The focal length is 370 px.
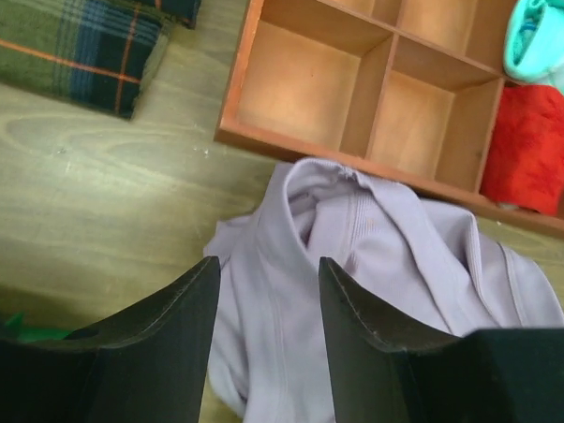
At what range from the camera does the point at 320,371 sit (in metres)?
0.211

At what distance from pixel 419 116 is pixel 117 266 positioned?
0.791 ft

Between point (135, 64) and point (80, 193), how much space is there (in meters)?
0.085

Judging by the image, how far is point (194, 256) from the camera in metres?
0.246

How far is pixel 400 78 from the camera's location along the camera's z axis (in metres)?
0.275

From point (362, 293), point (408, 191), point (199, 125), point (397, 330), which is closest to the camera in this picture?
point (397, 330)

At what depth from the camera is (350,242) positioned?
215 mm

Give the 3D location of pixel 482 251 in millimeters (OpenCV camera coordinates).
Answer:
(142, 28, 258)

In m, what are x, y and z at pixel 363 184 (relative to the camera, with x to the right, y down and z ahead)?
(0.048, -0.016, 0.216)

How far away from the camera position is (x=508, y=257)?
25.2 centimetres

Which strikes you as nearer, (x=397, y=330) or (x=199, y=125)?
(x=397, y=330)

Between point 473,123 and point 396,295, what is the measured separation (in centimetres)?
13.7

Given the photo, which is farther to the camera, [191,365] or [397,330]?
[191,365]

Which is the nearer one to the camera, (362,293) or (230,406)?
(362,293)

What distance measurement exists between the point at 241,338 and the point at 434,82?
23.1cm

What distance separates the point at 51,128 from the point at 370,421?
23.8 cm

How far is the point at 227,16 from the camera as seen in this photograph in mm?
245

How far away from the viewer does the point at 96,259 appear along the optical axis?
0.231 metres

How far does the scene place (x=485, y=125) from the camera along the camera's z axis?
248mm

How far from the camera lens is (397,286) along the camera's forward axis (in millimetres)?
227

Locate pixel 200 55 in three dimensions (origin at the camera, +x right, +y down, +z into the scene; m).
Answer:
(-0.054, -0.102, 0.242)

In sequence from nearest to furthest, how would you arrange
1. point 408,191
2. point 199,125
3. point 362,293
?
point 362,293
point 408,191
point 199,125

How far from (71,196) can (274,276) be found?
136mm
